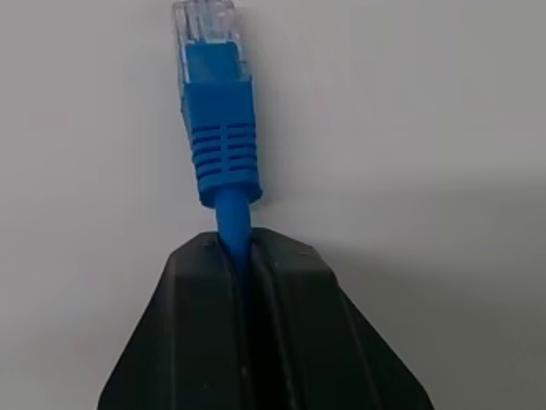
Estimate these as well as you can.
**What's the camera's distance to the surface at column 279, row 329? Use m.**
About 0.071 m

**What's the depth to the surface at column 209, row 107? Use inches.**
About 4.0 in

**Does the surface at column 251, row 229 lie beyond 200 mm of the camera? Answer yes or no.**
No

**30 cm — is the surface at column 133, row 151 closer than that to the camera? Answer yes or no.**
Yes

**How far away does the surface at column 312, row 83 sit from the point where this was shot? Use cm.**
About 12.5 cm

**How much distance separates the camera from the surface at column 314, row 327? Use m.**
About 0.071 m

